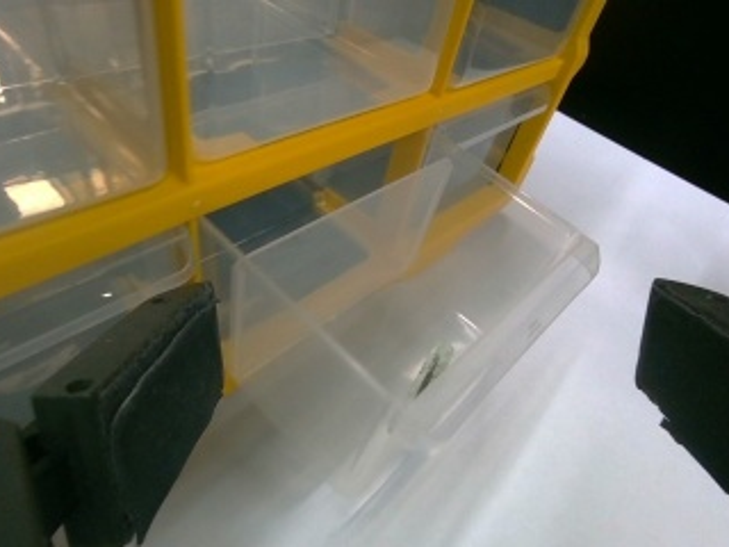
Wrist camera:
> Depth ordering question: the spot at (304, 518) in front of the spot at (285, 329) relative to the camera?
No.
> What depth does the camera see the spot at (67, 288) at?
0.130 metres.
> How far away does the spot at (727, 431) sit from the point where this was shot?
0.072 metres.
